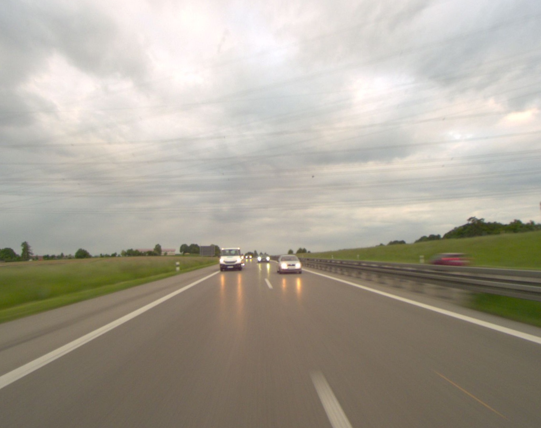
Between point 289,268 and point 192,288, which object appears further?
point 289,268

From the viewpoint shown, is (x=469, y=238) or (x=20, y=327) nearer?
(x=20, y=327)

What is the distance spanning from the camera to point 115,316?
9.51m

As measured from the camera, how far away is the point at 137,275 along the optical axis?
998 inches

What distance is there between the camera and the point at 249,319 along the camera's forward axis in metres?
8.77

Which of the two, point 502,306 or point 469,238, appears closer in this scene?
point 502,306

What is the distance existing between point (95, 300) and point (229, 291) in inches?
211

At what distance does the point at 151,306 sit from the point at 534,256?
35.9m

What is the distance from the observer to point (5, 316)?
951 centimetres

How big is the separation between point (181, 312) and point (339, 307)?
4.58 metres

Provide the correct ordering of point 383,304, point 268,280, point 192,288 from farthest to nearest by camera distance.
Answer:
point 268,280 → point 192,288 → point 383,304

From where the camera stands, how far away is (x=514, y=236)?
46.1m

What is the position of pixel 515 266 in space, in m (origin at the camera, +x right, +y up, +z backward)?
(19.80, -4.42, -29.78)

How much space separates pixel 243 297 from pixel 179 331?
560 cm

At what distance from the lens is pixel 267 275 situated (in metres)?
24.7

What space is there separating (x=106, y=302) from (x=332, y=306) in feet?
27.0

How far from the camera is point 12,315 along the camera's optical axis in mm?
9816

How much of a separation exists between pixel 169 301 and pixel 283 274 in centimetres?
1306

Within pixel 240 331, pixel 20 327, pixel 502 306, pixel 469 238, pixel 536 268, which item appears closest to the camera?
pixel 240 331

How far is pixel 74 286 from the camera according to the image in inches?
657

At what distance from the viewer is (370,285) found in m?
16.8

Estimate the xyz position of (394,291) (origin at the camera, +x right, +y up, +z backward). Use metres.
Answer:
(4.94, -3.16, -14.41)

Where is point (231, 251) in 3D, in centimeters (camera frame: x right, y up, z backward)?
(-390, -374, -3502)
